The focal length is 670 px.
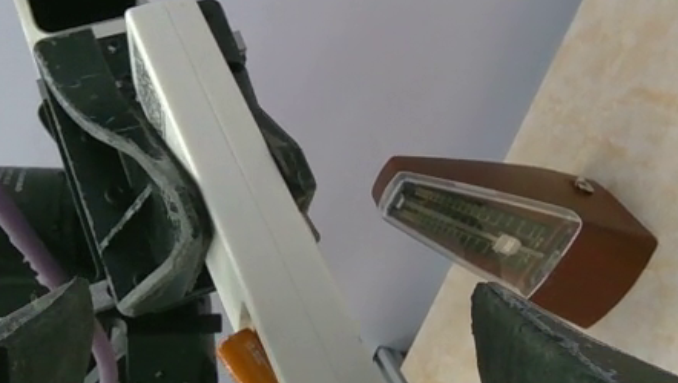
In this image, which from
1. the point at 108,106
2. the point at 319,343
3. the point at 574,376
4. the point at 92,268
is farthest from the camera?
the point at 92,268

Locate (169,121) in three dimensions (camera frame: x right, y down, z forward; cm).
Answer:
(-4.2, -1.7, 16.1)

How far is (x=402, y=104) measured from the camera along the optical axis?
71.1 cm

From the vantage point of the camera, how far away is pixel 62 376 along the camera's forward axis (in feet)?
0.403

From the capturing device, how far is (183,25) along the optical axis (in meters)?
0.171

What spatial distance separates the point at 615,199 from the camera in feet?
1.801

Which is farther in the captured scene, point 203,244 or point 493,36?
point 493,36

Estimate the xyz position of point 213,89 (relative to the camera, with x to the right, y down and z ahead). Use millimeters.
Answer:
(-31, -25, 162)

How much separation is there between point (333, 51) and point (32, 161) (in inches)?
12.38

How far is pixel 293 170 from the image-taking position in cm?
15.6

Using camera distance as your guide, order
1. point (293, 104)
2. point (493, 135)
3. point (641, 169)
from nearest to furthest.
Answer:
point (641, 169)
point (293, 104)
point (493, 135)

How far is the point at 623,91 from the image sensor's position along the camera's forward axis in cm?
58.2

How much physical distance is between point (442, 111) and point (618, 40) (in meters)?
0.189

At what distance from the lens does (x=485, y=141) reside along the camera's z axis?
0.754 metres

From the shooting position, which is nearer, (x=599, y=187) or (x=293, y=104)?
(x=599, y=187)

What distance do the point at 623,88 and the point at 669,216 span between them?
0.134m

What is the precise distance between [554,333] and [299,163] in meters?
0.071

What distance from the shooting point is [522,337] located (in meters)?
0.119

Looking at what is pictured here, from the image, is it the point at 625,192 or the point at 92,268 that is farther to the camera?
the point at 625,192

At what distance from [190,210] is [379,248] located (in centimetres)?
62.9

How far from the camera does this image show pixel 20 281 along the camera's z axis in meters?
0.292

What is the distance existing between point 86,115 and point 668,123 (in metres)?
0.470

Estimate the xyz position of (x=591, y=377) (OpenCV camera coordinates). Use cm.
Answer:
(3.5, 2.6, 9.4)
